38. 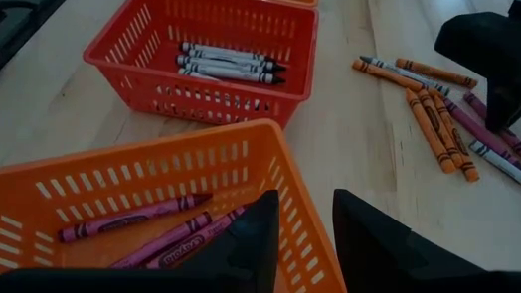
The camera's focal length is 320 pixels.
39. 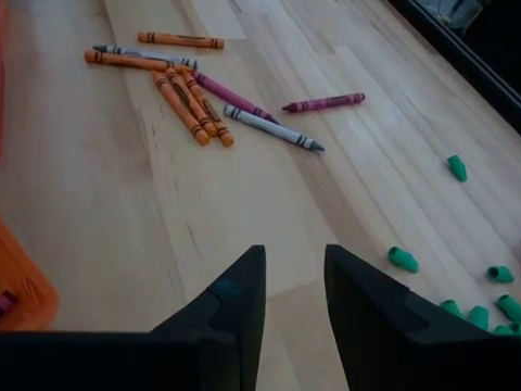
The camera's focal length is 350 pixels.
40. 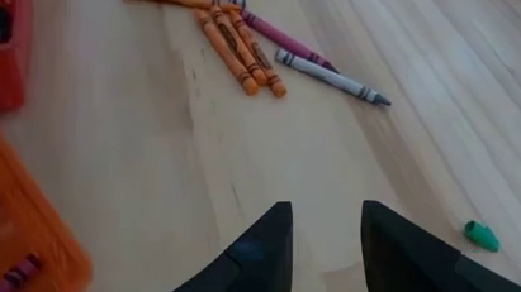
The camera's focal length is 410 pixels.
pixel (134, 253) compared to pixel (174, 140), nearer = pixel (134, 253)
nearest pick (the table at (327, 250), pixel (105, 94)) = the table at (327, 250)
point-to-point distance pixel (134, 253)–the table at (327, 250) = 10.1 centimeters
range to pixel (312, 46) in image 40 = 32.3 centimeters
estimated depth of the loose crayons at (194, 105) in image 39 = 29.2 centimeters
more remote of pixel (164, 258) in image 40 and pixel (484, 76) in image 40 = pixel (484, 76) in image 40
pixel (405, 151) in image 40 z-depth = 27.4 centimeters
